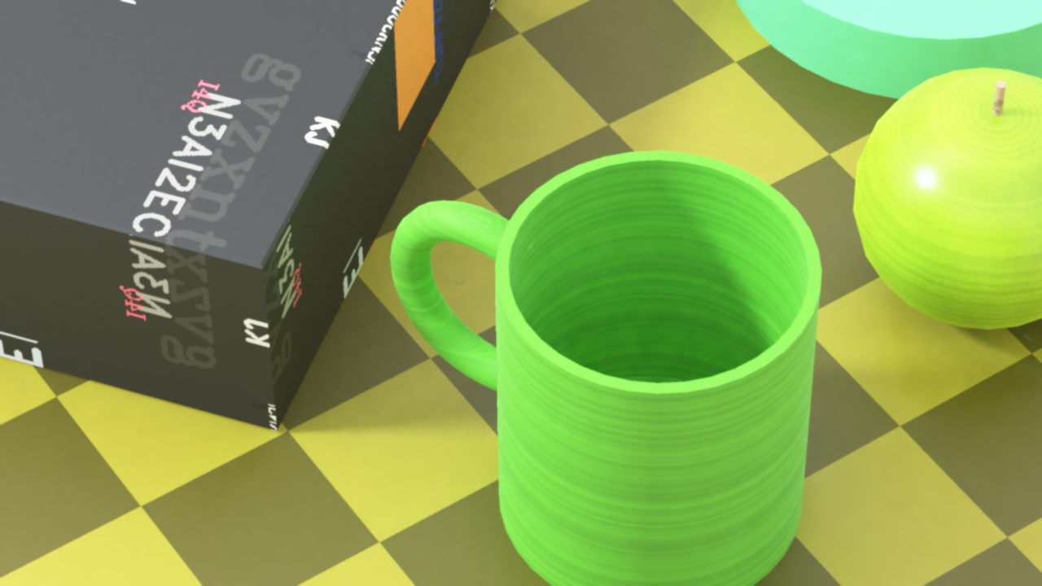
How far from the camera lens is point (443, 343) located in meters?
0.901

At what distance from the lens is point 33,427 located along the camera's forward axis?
0.918 m

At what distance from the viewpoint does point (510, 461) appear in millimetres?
870

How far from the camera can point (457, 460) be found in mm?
910

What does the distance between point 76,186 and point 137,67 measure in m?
0.043

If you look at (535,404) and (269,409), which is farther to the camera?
(269,409)

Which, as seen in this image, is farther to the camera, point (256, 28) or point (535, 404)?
point (256, 28)

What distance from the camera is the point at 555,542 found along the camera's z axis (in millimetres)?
870

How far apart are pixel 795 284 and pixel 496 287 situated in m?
0.074

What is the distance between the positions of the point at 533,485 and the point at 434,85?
6.16 inches

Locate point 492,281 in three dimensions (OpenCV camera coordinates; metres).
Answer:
(-0.008, -0.003, 0.950)

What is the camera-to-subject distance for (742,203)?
0.864m

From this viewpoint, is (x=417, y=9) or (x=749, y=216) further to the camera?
(x=417, y=9)

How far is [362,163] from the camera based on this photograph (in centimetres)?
93.0

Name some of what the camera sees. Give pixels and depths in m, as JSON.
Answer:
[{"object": "mug", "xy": [645, 312], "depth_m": 0.904}]

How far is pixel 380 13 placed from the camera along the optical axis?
3.041 ft

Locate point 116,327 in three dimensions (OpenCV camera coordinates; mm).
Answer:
(-101, 9, 907)

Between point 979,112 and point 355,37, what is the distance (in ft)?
0.521
